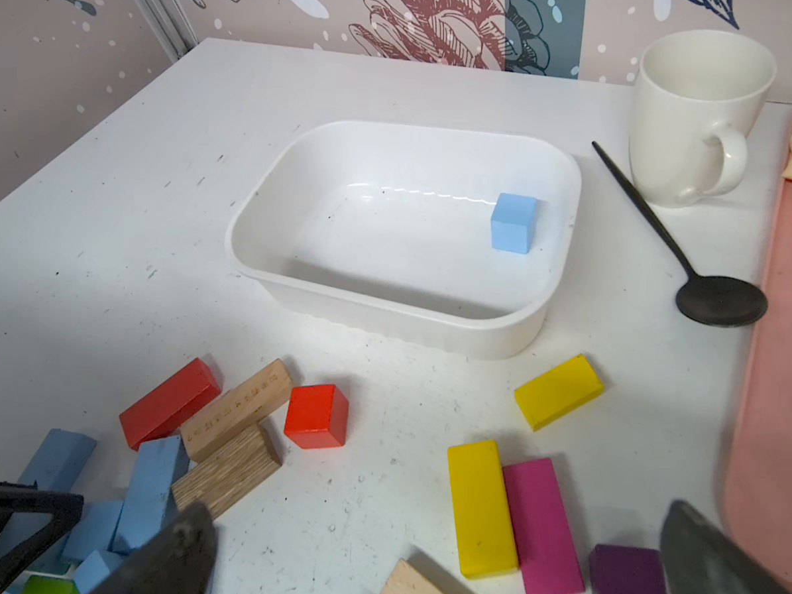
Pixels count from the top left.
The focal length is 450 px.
By how much, and which way, is the black spoon seen at 718,300 off to the side of the gripper? (Unit: m) No need to be exact.

right by 0.18

What advance is still needed to bring the fingertips level with the black spoon seen at 718,300? (Unit: m) No need to be exact. Digits only.

0.19

